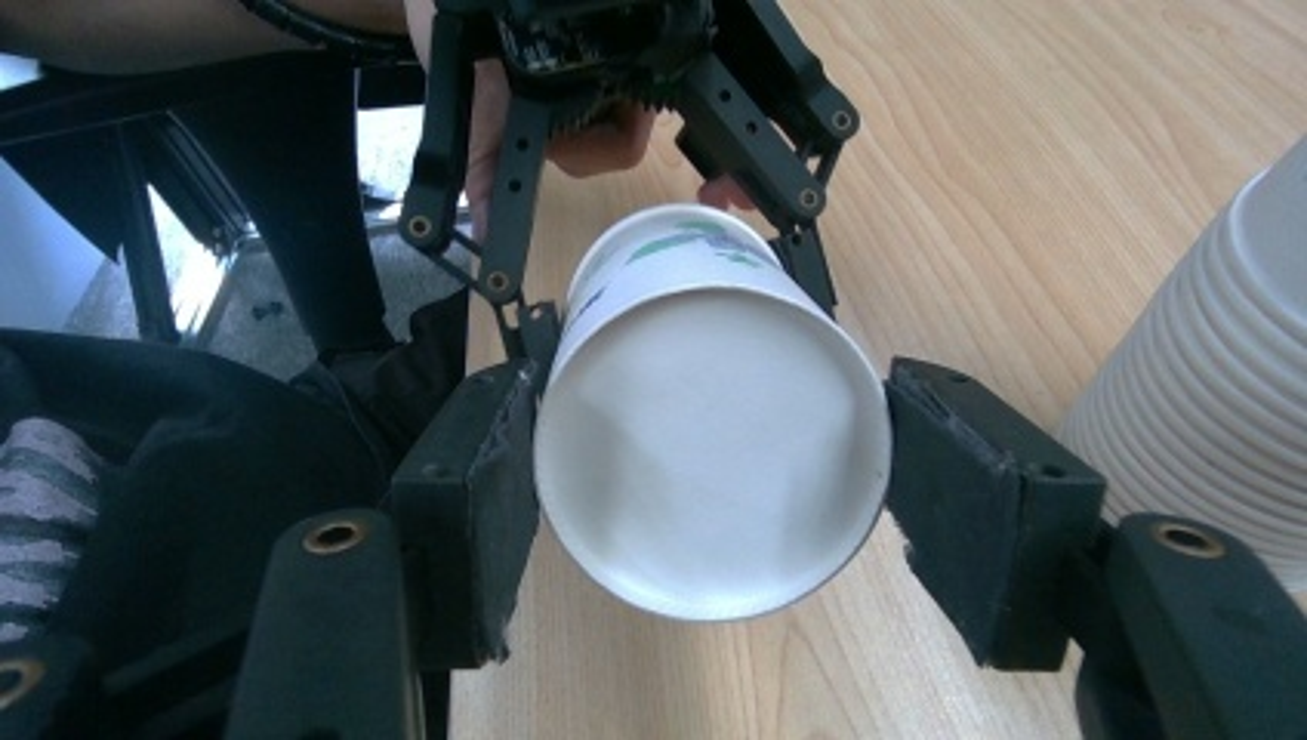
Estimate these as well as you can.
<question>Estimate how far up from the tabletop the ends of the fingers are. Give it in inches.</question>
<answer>4.3 in.</answer>
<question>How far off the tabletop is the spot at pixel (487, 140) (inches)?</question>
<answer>4.2 in.</answer>
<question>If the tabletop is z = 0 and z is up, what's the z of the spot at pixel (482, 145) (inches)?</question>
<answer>4.1 in.</answer>
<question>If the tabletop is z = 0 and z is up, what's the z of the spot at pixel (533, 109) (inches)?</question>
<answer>4.5 in.</answer>
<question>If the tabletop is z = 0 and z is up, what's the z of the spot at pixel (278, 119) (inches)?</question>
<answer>0.0 in.</answer>
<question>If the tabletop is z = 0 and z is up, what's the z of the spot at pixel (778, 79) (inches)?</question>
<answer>4.2 in.</answer>
